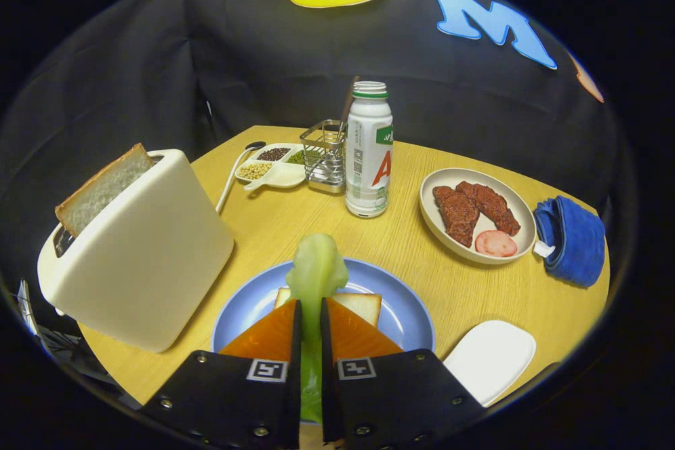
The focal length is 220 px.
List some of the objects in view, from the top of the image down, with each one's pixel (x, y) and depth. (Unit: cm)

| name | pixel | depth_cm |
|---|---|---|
| white bottle | [369, 141] | 22.2 |
| metal wire basket | [322, 143] | 30.9 |
| white divided tray | [282, 174] | 40.4 |
| brown fried chicken | [491, 204] | 26.1 |
| brown fried chicken | [460, 215] | 25.6 |
| bread slice | [368, 306] | 18.7 |
| blue plate | [404, 318] | 17.9 |

